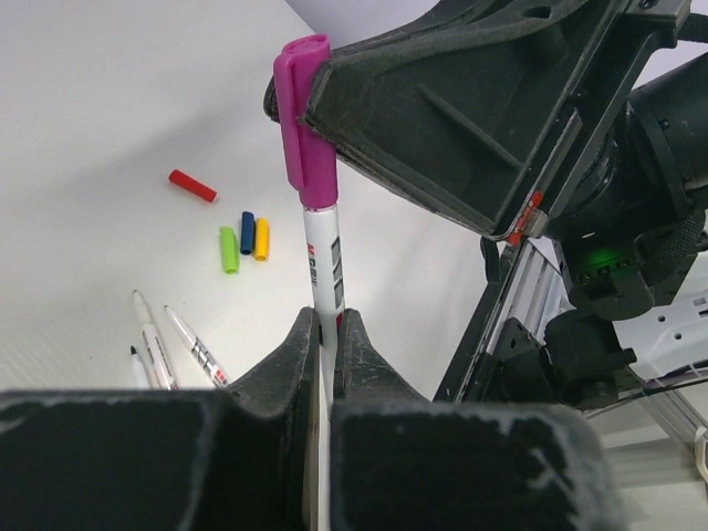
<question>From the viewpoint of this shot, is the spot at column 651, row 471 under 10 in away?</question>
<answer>No</answer>
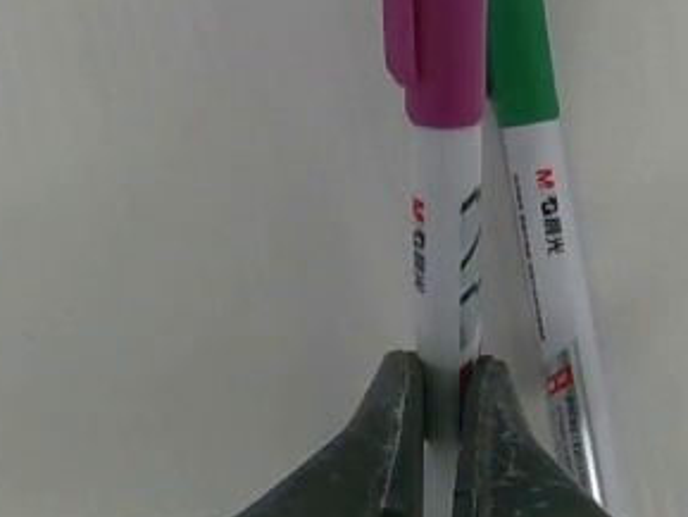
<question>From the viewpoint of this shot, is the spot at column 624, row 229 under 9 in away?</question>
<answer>Yes</answer>
